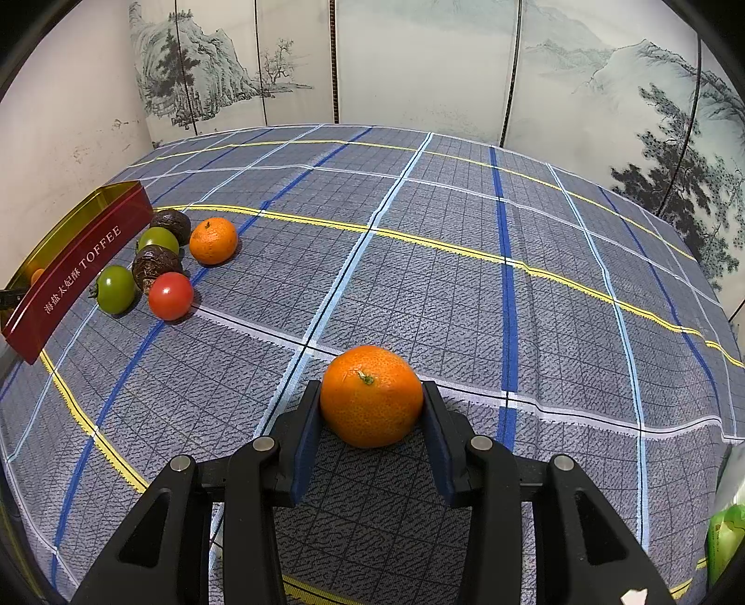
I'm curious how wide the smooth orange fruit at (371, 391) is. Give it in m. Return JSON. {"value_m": 0.038}
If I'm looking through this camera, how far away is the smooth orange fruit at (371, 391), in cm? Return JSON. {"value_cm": 9.8}
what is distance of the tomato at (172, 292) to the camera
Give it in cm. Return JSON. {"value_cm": 14.0}
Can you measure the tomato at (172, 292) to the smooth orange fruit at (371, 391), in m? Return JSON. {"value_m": 0.131}
